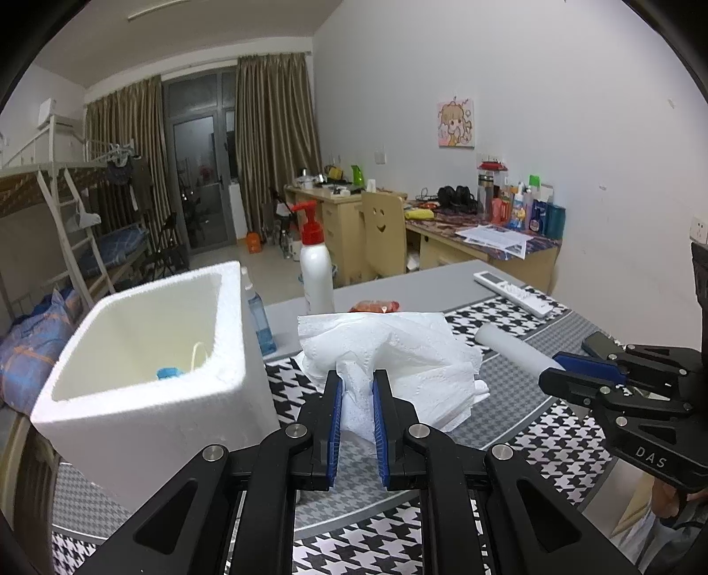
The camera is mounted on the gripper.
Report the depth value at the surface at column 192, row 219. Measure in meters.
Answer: 3.188 meters, roughly.
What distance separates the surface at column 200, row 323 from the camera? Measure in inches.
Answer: The surface at column 200, row 323 sits about 9.5 inches away.
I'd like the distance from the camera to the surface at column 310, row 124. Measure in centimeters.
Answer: 308.8 centimeters from the camera.
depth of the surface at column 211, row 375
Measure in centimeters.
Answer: Maybe 11.4 centimeters.
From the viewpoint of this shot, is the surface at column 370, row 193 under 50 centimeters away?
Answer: no
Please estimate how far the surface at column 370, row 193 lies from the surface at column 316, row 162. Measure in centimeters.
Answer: approx 269.3 centimeters
